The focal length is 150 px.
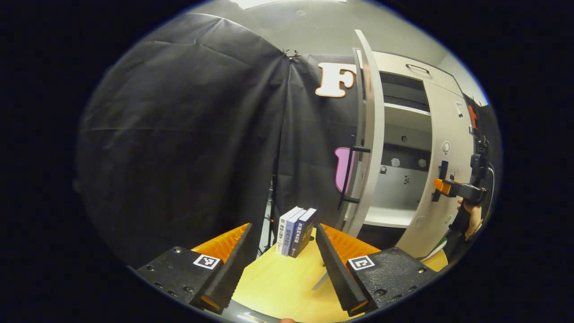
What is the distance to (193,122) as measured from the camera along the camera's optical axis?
375 mm

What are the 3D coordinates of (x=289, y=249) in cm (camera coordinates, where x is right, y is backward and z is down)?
(1.4, -53.8, 44.2)

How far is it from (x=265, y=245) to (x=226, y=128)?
1.015m

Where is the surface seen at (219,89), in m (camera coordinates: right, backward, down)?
(-0.246, -0.423, -0.306)

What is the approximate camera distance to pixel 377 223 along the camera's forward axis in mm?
360

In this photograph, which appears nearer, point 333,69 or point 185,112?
point 185,112

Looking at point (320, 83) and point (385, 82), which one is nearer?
point (385, 82)

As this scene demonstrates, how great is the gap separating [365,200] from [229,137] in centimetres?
50.7

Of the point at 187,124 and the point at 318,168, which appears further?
the point at 318,168

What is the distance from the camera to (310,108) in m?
0.748

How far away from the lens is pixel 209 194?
1.556 ft

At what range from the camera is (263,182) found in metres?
0.720

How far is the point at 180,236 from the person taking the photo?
1.142 feet

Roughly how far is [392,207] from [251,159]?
708mm

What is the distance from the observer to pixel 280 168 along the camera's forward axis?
77.4cm

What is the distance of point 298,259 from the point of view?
528mm

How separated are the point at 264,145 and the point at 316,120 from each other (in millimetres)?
318

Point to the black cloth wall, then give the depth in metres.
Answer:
(179,134), 0.339 metres
